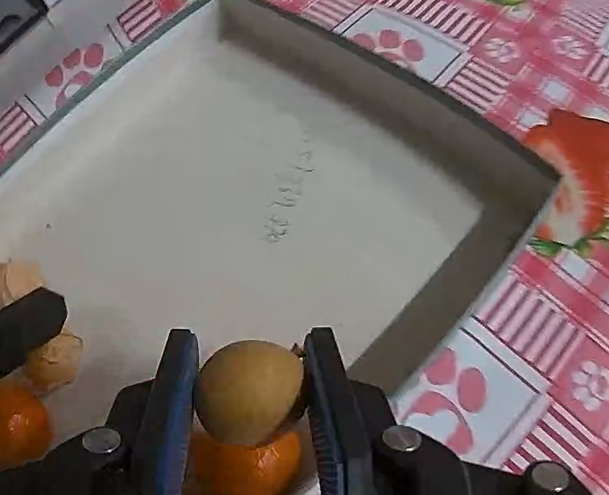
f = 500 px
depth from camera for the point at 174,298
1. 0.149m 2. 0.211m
2
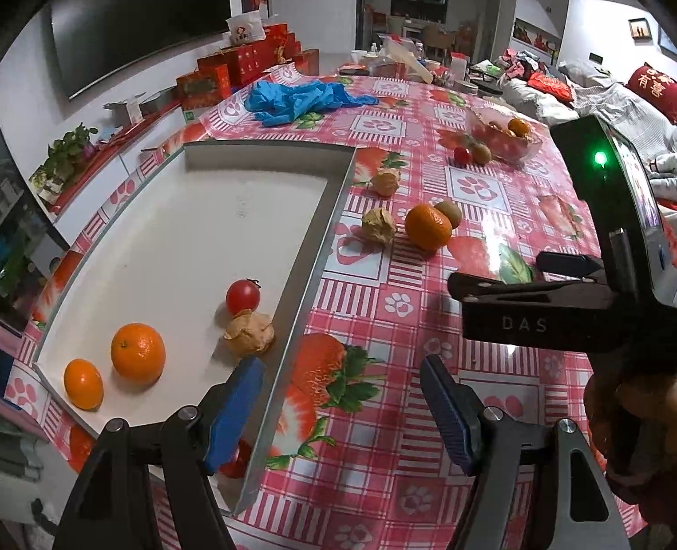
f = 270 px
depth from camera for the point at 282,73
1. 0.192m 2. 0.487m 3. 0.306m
2
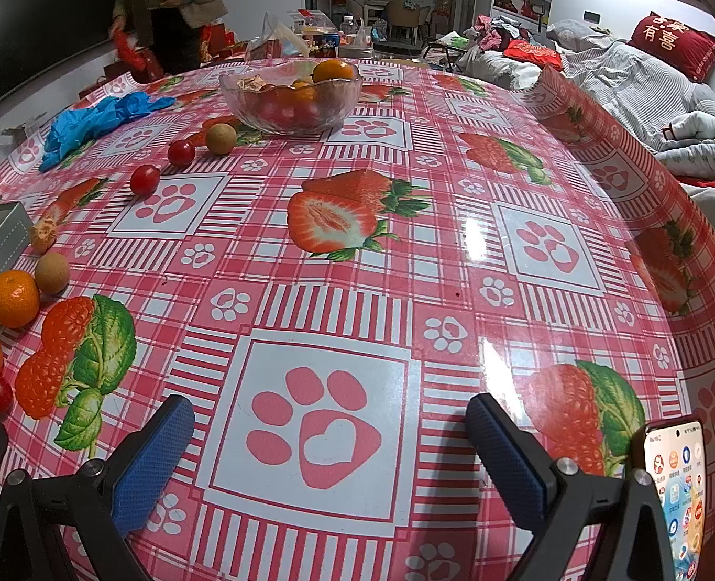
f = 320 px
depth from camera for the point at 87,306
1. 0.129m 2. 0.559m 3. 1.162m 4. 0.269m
1
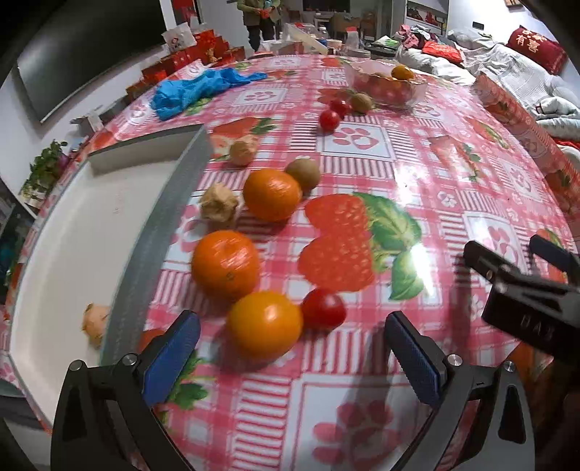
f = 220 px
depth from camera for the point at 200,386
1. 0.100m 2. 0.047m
1
